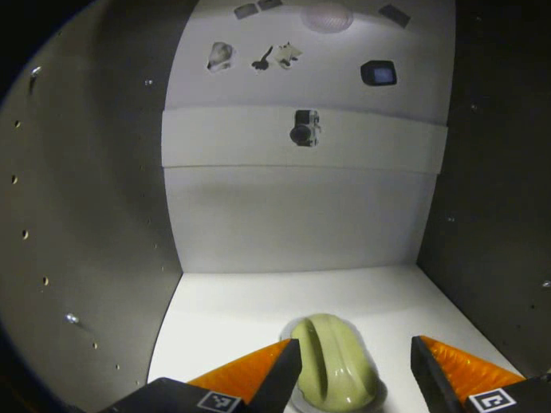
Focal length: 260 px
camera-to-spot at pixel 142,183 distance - 24 centimeters.
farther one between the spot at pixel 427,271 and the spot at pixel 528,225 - The spot at pixel 427,271.
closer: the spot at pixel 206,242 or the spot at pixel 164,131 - The spot at pixel 164,131.
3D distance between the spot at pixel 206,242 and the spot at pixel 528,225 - 36 centimeters.
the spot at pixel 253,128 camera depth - 28 centimeters.
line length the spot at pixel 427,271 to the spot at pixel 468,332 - 13 centimeters.
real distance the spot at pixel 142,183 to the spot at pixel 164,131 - 8 centimeters.
